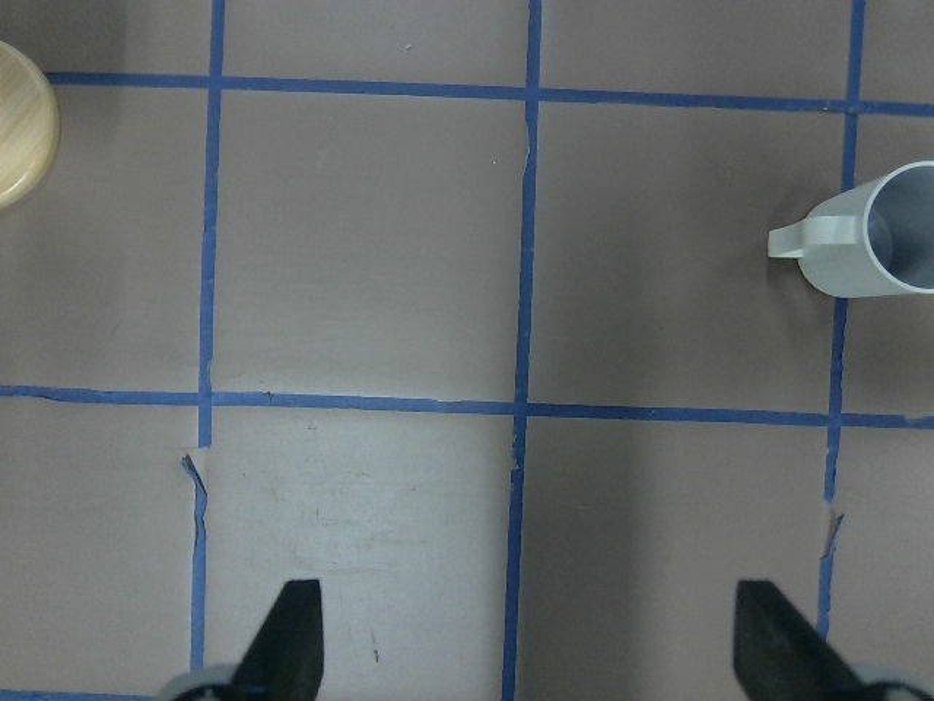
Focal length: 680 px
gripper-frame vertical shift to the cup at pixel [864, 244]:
Up by 9.5 cm.
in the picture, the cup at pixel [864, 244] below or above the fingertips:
Above.
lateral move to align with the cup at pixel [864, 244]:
Right by 23.1 cm.
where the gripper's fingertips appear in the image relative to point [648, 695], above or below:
Above.
